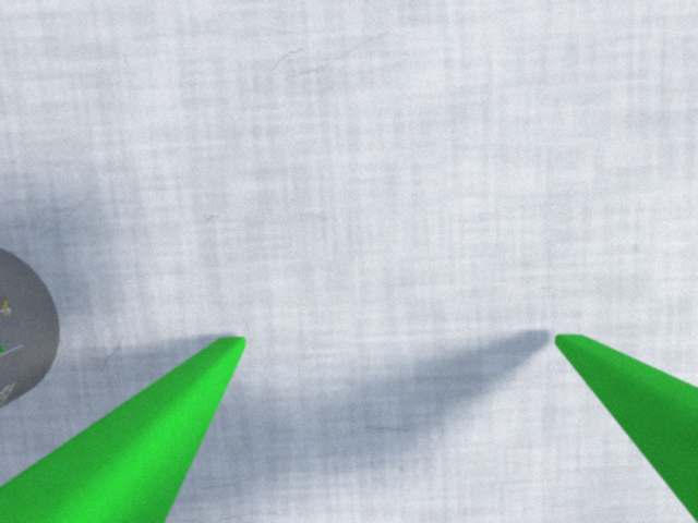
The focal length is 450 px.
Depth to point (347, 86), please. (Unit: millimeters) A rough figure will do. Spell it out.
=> one hundred twenty millimetres
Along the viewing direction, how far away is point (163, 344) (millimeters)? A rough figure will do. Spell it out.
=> one hundred thirty-one millimetres
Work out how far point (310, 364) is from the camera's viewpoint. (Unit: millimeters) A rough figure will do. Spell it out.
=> one hundred thirty-one millimetres
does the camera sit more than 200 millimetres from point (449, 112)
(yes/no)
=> no
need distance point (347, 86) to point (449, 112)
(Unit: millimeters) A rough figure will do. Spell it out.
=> twenty-eight millimetres
